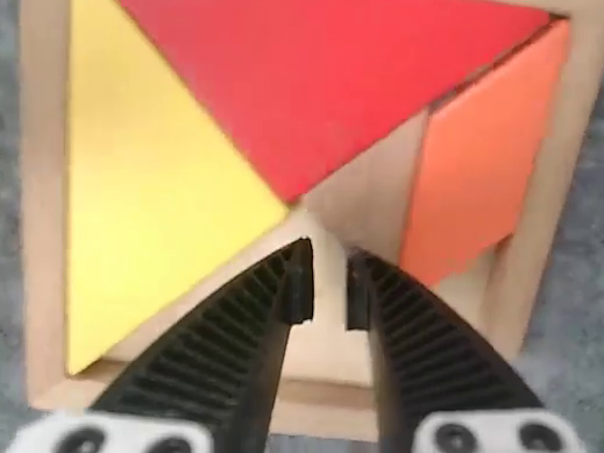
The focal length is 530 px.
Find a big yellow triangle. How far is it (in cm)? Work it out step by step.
Position in the image: (167, 200)
Edge pixels: (68, 165), (249, 166)
Apparent size = sqrt((249 - 68)**2 + (166 - 165)**2) = 181 px
Real size ~ 4.4 cm
Distance from the camera = focal length * real size / apparent size = 530 * 4.4 / 181 = 12.9 cm
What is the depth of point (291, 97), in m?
0.12
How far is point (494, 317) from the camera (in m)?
0.14
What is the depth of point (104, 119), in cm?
12.6
